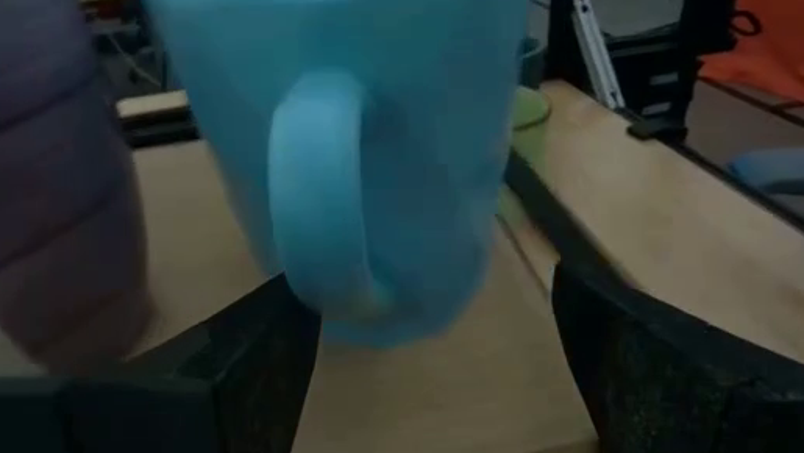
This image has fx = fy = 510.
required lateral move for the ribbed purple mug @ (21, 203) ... Left.
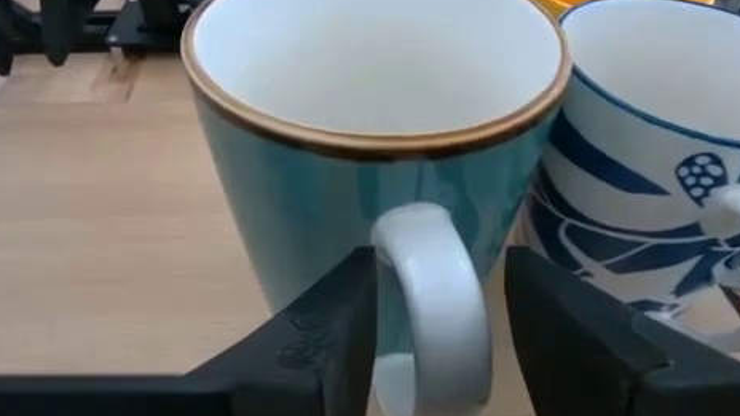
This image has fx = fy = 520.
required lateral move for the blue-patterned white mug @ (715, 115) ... Right.
